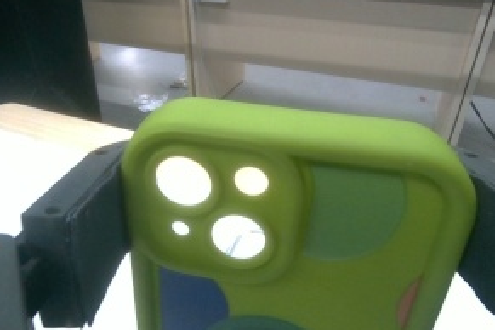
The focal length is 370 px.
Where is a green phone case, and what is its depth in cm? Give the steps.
Pixel: (301, 208)
Opposite edges: (128, 218), (473, 218)
Size in the image = 473 - 128 = 345 px
Actual size: about 7.7 cm
Depth = focal length * actual size / size in the image = 370 * 7.7 / 345 = 8.3 cm
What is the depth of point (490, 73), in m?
1.31
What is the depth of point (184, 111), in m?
0.08
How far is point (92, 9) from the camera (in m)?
1.85
